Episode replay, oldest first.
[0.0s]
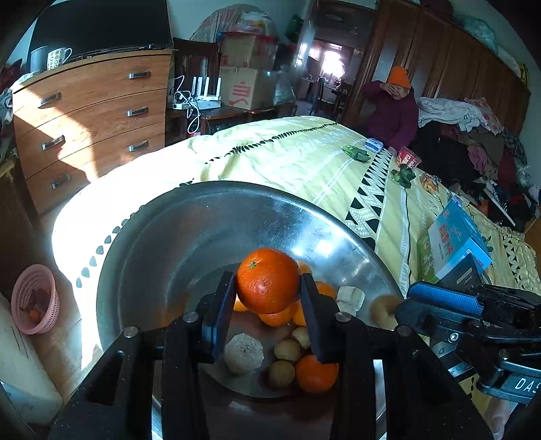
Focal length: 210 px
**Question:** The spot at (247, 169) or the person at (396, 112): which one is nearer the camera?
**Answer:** The spot at (247, 169).

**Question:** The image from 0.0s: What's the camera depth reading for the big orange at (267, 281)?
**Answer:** About 10.5 centimeters.

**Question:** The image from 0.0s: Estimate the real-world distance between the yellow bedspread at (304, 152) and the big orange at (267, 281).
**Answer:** About 56.7 centimeters.

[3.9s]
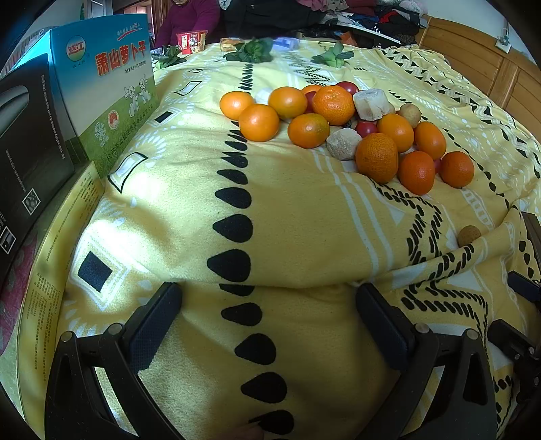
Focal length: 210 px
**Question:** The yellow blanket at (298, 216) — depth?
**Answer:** About 10.6 centimeters.

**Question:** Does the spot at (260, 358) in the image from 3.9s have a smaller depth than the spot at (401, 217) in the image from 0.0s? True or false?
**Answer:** True.

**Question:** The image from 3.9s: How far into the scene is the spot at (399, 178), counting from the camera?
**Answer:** About 15.7 centimeters.

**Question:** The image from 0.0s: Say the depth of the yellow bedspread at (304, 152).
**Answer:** About 60.1 centimeters.

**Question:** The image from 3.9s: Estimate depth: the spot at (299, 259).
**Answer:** About 9.1 centimeters.

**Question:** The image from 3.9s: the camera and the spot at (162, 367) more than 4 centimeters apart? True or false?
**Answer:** True.

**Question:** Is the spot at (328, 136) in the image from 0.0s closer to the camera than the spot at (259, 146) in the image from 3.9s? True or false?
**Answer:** False.

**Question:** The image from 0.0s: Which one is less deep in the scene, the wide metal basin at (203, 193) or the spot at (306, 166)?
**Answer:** The wide metal basin at (203, 193).

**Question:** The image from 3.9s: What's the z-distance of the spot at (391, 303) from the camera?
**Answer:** About 8.9 centimeters.

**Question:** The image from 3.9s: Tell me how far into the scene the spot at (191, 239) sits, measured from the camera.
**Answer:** About 9.2 centimeters.

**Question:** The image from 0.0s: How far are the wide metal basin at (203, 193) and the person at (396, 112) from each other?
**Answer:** About 159.0 centimeters.

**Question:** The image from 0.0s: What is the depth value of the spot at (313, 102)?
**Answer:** About 418.1 centimeters.

